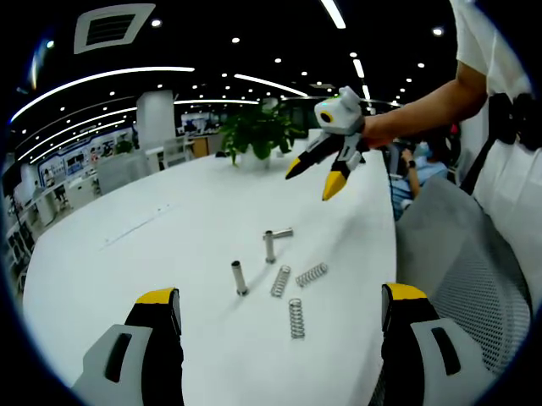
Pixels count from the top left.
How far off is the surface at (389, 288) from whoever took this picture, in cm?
8.2 cm.
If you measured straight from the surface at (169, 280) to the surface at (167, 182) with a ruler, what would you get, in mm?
631 mm.
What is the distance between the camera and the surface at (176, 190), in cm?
60.4 cm.
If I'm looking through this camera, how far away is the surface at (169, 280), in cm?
23.8 cm.
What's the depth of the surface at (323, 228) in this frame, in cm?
37.1 cm.
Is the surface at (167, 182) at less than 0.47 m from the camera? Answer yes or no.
No.
